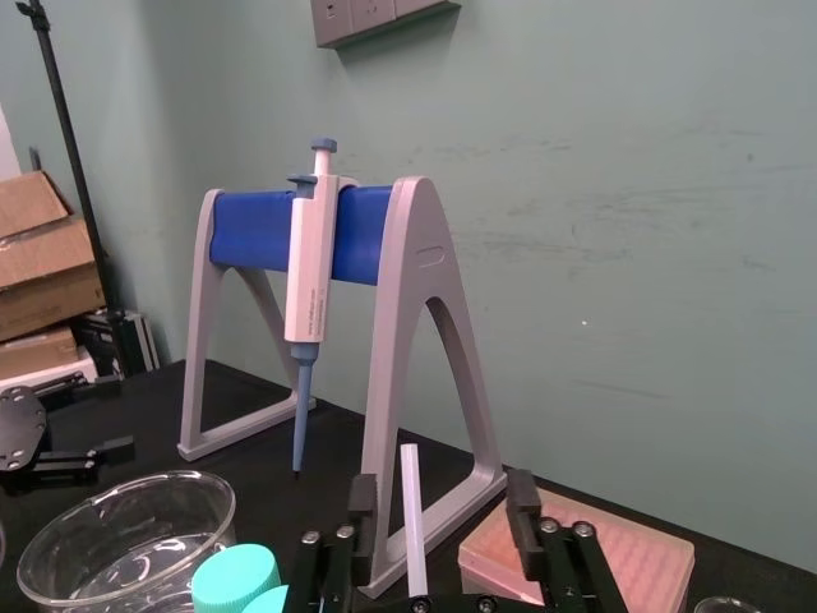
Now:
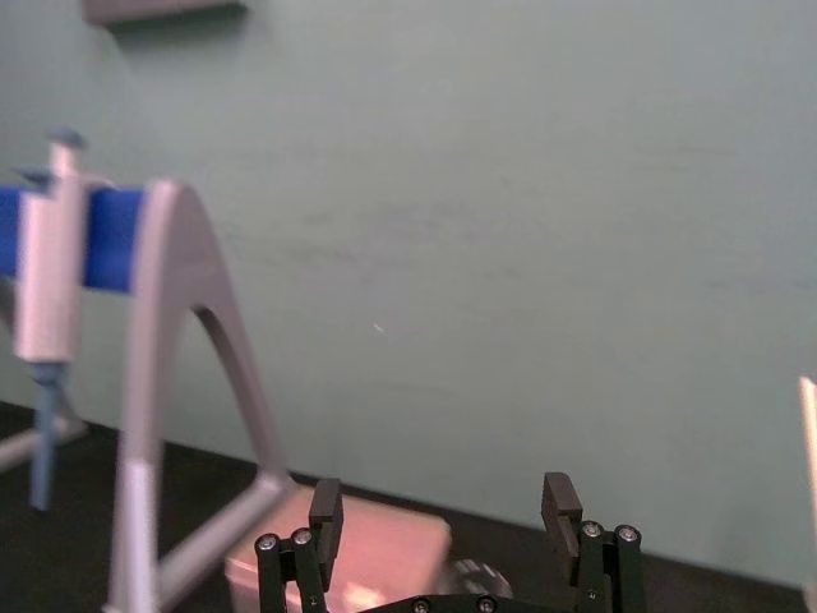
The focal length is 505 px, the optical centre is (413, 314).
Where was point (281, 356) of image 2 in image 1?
[481, 348]
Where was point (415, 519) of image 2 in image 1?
[654, 535]
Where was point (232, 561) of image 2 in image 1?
[465, 549]
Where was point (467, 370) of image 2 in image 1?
[690, 374]
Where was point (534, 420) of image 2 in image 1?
[777, 438]
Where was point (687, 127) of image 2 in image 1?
out of view
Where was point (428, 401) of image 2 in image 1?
[640, 404]
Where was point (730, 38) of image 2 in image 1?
out of view
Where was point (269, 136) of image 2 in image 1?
[477, 129]
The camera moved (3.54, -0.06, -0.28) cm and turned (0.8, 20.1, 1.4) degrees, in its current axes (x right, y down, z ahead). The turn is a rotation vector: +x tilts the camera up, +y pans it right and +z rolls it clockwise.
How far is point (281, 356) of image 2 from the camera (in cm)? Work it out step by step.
In image 1: (481, 348)
Lens distortion: small
Corrected for the turn = (481, 348) rotated by (-0.8, -20.1, -1.4) degrees = (303, 356)
Shift in x = 303 - 281 = 22 px
Pixels from centre = 303 - 413 = -110 px
Depth = (focal length × move right - pixels from centre × move ahead) / shift = (505 × 3.54 - (-110) × (-0.28)) / 22 = (1787.7 - 30.8) / 22 = 1756.9 / 22 = 79.9 cm
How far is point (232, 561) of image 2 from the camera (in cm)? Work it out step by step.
In image 1: (465, 549)
Lens distortion: small
Corrected for the turn = (465, 549) rotated by (-0.8, -20.1, -1.4) degrees = (291, 564)
Shift in x = 291 - 232 = 59 px
Pixels from centre = 291 - 413 = -122 px
Depth = (focal length × move right - pixels from centre × move ahead) / shift = (505 × 3.54 - (-122) × (-0.28)) / 59 = (1787.7 - 34.16) / 59 = 1753.54 / 59 = 29.7 cm
